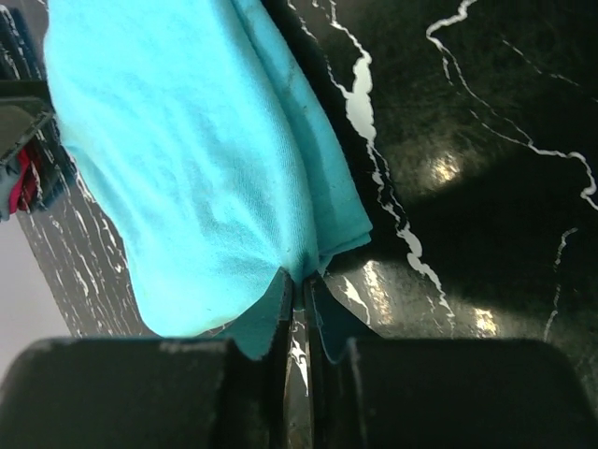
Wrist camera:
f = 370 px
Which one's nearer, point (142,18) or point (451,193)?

point (451,193)

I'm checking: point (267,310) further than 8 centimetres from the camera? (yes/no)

Yes.

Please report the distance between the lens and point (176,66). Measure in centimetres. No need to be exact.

16

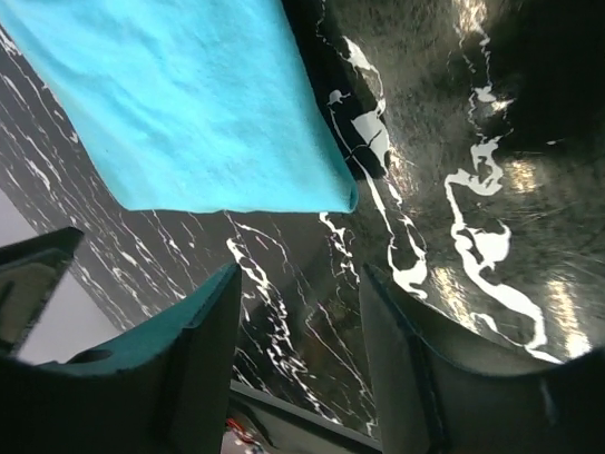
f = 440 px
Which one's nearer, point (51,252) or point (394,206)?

point (394,206)

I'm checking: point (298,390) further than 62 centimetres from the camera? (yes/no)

No.

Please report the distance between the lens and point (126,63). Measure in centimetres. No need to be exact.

21

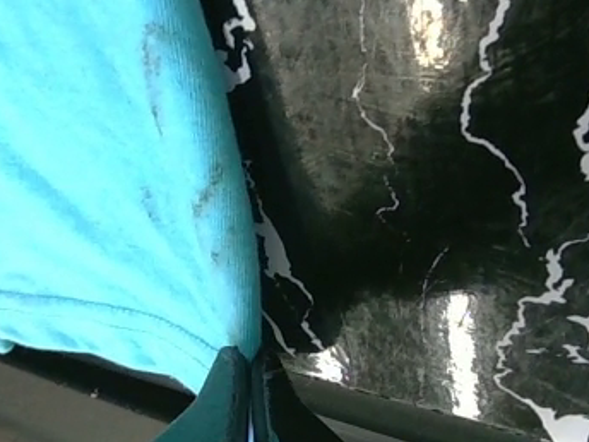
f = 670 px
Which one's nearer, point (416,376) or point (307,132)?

point (307,132)

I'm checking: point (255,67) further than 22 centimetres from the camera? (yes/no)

No.

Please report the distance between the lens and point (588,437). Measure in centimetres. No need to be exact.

13

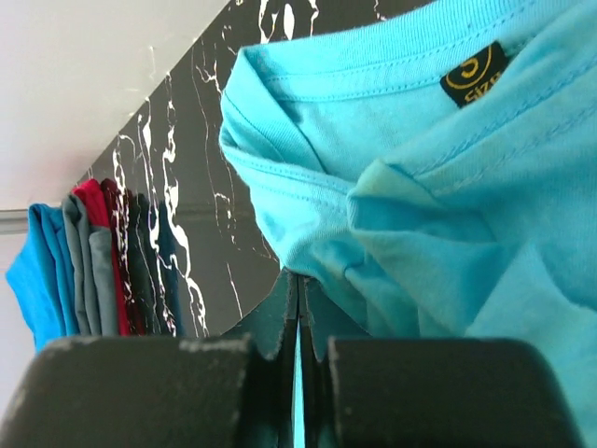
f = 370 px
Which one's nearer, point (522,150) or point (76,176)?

point (522,150)

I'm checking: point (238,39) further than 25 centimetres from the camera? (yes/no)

No.

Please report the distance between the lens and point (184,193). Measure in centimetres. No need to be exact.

23

